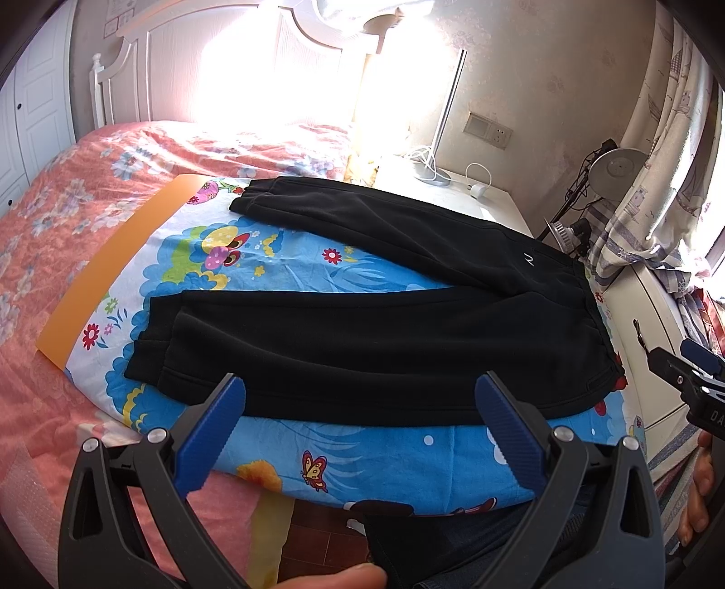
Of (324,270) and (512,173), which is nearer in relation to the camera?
(324,270)

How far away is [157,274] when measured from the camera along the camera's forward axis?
1.233 feet

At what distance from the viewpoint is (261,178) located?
62.1 cm

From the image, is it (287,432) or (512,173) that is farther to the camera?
(512,173)

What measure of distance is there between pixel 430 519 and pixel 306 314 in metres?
0.310

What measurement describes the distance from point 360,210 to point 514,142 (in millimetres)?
733

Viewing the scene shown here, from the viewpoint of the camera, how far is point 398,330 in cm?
37.1

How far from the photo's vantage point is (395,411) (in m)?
0.302

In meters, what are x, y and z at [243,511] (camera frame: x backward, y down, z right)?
(-0.215, 0.229, -0.126)

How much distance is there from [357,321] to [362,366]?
66mm

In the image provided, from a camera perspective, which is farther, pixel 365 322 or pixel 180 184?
pixel 180 184

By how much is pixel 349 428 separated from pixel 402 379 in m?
0.085

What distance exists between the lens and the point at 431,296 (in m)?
0.419

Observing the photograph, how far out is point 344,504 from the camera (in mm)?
232

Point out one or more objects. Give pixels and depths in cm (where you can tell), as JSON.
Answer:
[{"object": "orange board", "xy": [109, 267]}, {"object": "pink floral bedspread", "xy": [55, 203]}, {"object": "blue cartoon-print sheet", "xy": [272, 272], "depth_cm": 41.9}]

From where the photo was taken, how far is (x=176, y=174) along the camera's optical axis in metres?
0.607

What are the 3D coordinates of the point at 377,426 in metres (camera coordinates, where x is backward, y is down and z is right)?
(-0.294, 0.146, 0.019)

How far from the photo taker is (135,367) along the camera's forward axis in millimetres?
272
